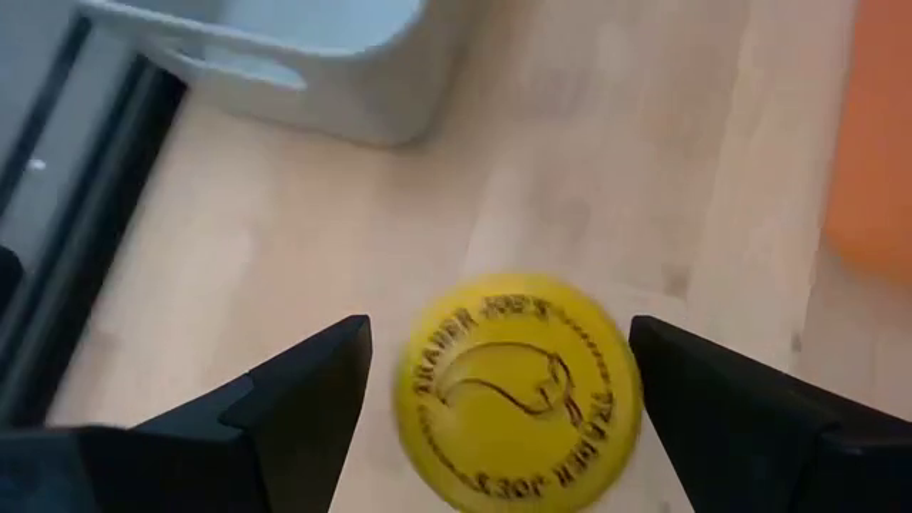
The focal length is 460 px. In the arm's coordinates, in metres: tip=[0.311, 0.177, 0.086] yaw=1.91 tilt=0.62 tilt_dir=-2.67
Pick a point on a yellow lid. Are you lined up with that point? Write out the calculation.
Yellow lid: pixel (516, 392)
Spot straight below the gripper: (502, 341)
Offset right in the image: about 0.003 m
Offset up in the image: about -0.012 m
Image right, in the arm's axes = (cos(yaw), sin(yaw)) = (cos(1.91), sin(1.91)) = (-0.333, 0.943)
Image up, in the arm's axes = (-sin(yaw), cos(yaw)) = (-0.943, -0.333)
Move = offset right * image right + offset up * image up = 0.003 * (-0.333, 0.943) + (-0.012) * (-0.943, -0.333) = (0.010, 0.007) m
Target = tip + move = (0.311, 0.177) + (0.010, 0.007) = (0.321, 0.184) m
Distance to move = sqrt(0.010^2 + 0.007^2) = 0.012 m
Lined up (within 0.02 m)? 0.012 < 0.02, so yes
